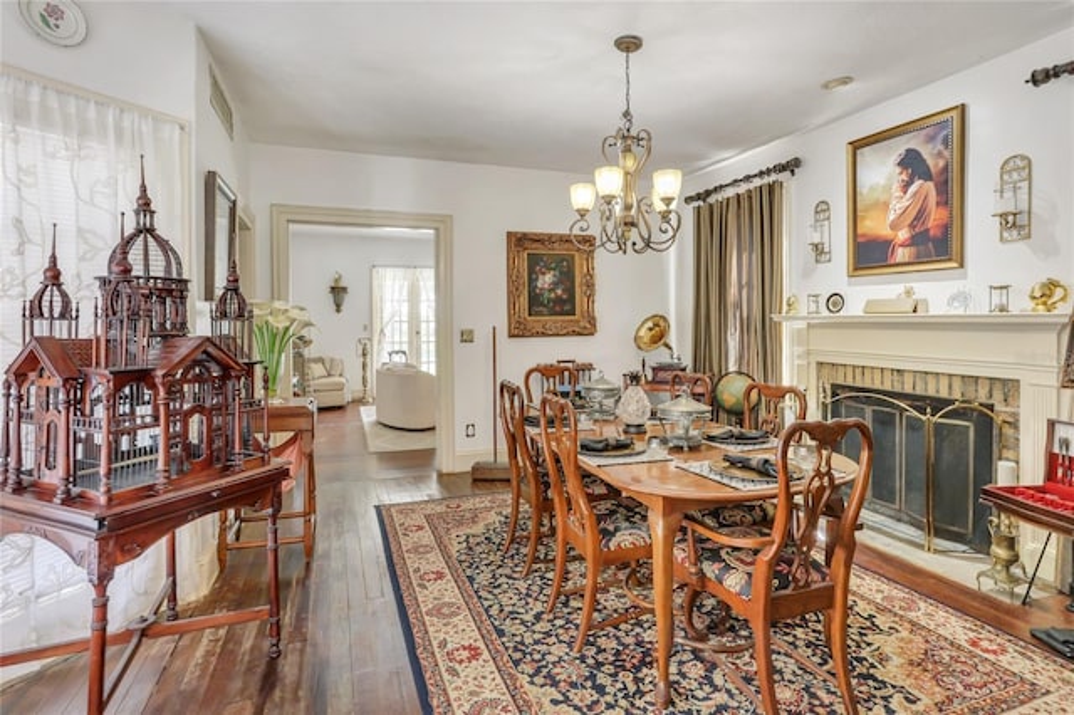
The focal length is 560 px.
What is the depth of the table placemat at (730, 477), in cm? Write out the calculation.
Endpoints: (677, 462), (770, 488)
Physical span ≈ 33.2 cm
Span in the image = √((770 − 677)² + (488 − 462)²) = 97 px
Depth = focal length × physical span / span in the image = 560 × 33.2 / 97 = 191.7 cm
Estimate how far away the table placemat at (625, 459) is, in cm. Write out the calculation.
Endpoints: (579, 460), (668, 453)
Physical span ≈ 35.7 cm
Span in the image = √((668 − 579)² + (460 − 453)²) = 89 px
Depth = focal length × physical span / span in the image = 560 × 35.7 / 89 = 224.6 cm
